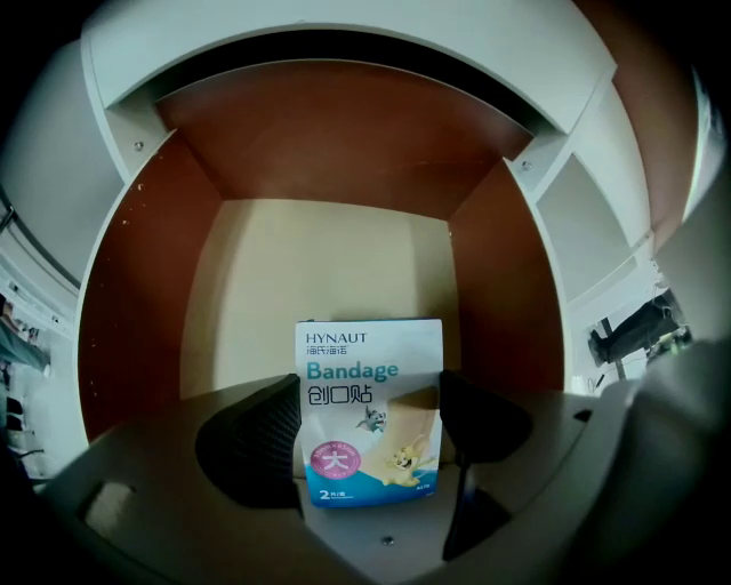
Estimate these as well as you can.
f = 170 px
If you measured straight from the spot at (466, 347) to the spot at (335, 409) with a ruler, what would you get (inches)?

Approximately 5.2 inches.

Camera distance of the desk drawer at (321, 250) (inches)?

Approximately 6.3 inches.

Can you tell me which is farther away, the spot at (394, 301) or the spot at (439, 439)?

The spot at (394, 301).

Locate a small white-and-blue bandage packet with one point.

(368, 366)

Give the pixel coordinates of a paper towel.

No paper towel in this image.

